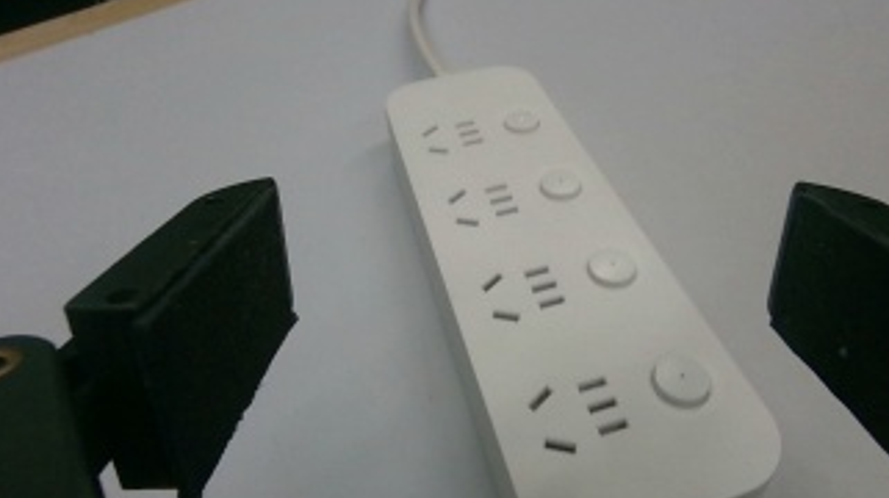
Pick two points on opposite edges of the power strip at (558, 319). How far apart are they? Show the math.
True size ≈ 6.9 cm
Edges: (461, 350), (678, 282)
Size in the image = sqrt((678 - 461)^2 + (350 - 282)^2) = 227 px
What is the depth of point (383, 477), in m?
0.175
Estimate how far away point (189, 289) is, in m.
0.074
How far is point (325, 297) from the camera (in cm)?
22.6
